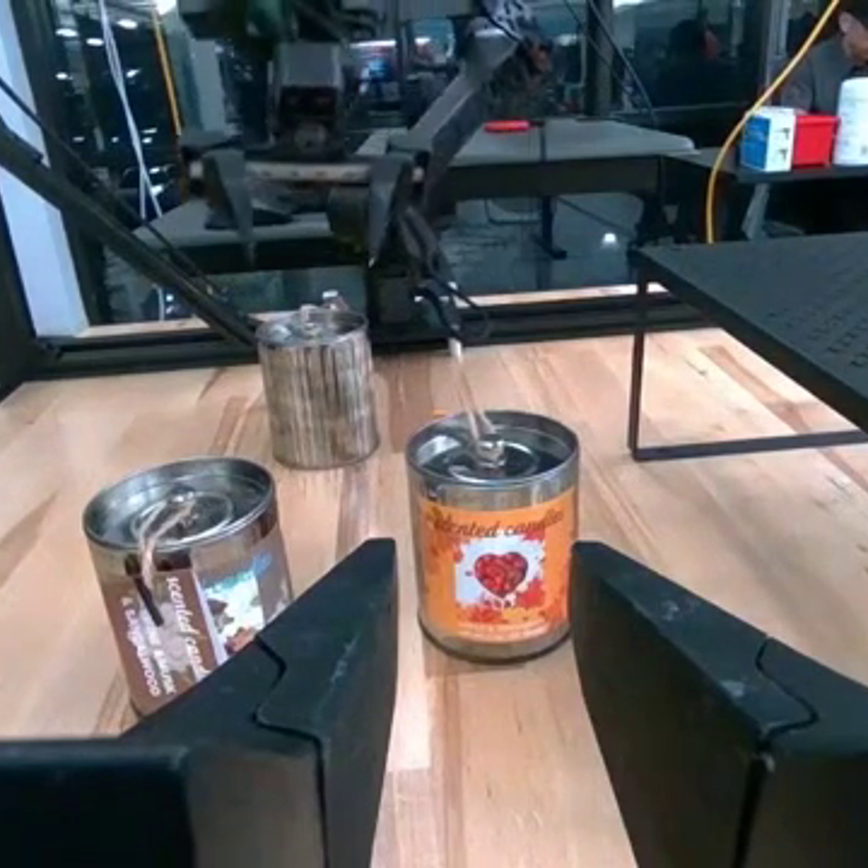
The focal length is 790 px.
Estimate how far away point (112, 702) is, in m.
0.346
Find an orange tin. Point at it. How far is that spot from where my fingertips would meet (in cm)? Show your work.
Where the fingertips would meet: at (487, 571), depth ≈ 10.9 cm
Orange tin: at (493, 536), depth ≈ 32.5 cm
Ahead = object depth − fingertip depth = 32.5 − 10.9 = 21.6 cm
Right of the fingertips ≈ 2.3 cm
Down from the fingertips ≈ 2.2 cm
Distance = √(ahead² + right² + down²) = √(21.6² + 2.3² + 2.2²) = 21.8 cm
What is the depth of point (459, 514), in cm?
32.3
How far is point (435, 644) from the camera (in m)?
0.369
